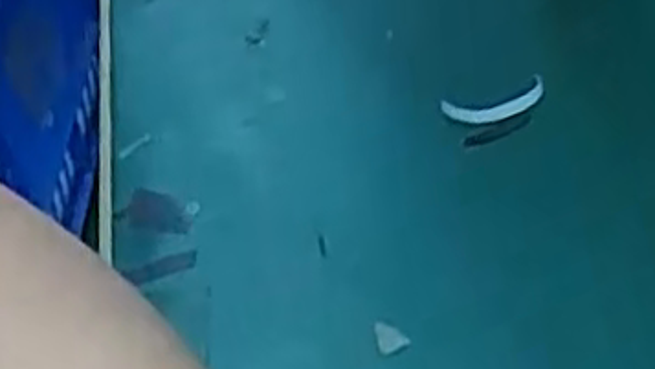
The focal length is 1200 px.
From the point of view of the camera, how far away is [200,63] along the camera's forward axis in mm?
414

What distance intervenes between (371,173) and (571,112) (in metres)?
0.07

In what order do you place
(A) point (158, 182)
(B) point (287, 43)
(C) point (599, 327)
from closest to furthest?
(C) point (599, 327) < (A) point (158, 182) < (B) point (287, 43)

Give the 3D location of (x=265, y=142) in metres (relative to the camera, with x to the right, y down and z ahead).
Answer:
(-0.020, -0.014, 0.387)

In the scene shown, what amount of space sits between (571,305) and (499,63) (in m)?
0.10

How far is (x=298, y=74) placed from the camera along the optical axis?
41.2 centimetres

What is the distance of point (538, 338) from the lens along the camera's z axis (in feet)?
1.07

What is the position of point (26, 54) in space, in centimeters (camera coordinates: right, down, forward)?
(-14.7, -6.4, 59.5)

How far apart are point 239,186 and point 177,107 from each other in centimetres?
4.4

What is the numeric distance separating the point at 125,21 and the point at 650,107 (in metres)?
0.18

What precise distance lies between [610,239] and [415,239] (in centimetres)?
5.7

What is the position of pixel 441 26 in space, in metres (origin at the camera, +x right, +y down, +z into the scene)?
(0.040, -0.055, 0.422)

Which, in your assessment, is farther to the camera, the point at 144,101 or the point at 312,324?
the point at 144,101

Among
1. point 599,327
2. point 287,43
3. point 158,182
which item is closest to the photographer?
point 599,327

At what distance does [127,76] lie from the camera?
412 mm

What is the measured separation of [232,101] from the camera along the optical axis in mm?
401

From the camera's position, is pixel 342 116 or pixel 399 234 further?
pixel 342 116

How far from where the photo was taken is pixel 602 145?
37.9 centimetres

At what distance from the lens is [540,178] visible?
0.37 m

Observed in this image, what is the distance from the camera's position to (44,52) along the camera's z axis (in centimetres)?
61.4

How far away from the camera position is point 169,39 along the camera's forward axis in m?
0.42

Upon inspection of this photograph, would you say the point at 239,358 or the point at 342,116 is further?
the point at 342,116

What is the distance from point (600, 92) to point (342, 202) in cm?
9.6
